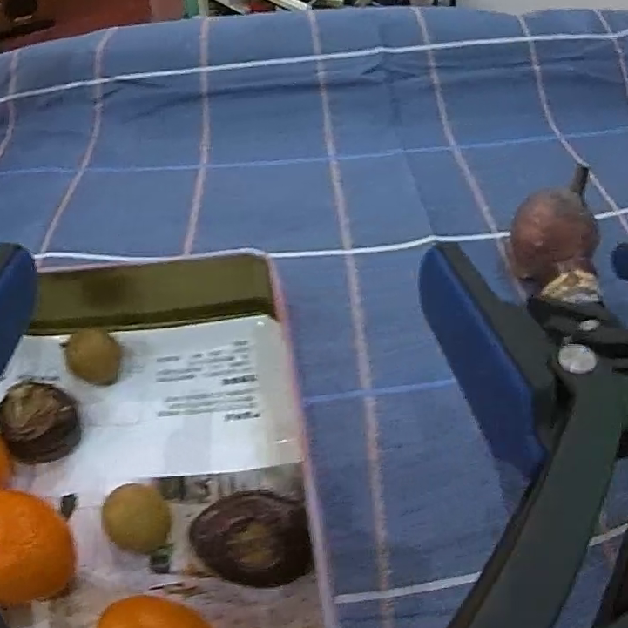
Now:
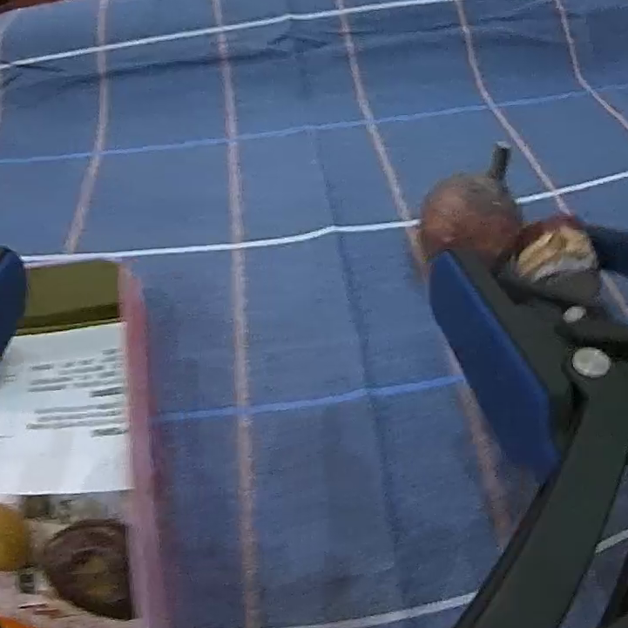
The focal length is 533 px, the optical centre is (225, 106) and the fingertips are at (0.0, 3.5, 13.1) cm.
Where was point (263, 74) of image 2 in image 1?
[357, 101]
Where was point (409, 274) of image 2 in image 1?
[501, 277]
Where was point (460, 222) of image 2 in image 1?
[549, 229]
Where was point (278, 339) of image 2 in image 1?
[392, 331]
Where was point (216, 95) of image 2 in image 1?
[315, 118]
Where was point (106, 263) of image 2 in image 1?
[254, 259]
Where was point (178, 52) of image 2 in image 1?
[278, 76]
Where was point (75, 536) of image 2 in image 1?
[230, 507]
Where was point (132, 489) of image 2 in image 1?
[274, 467]
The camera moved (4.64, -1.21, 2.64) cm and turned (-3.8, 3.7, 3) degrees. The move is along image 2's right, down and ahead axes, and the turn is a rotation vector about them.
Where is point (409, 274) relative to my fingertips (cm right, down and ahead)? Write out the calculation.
In image 1: (501, 277)
Lens distortion: too large to triangulate
Estimated depth ≈ 22.9 cm
Right of the camera ≈ 8.6 cm
Down from the camera ≈ 7.8 cm
Offset = (right, down, depth) − fingertips = (8.6, 7.8, 22.9) − (0.0, 3.5, 13.1) = (8.6, 4.3, 9.8) cm
If I closed now, would that point be between the fingertips? no
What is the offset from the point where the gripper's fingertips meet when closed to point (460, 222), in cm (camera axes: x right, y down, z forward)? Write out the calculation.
In image 1: (549, 229)
Lens distortion: too large to triangulate
Estimated depth ≈ 20.6 cm
Right of the camera ≈ 9.9 cm
Down from the camera ≈ 4.9 cm
Offset = (right, down, depth) − fingertips = (9.9, 4.9, 20.6) − (0.0, 3.5, 13.1) = (9.9, 1.4, 7.5) cm
If I closed now, would that point be between the fingertips? no
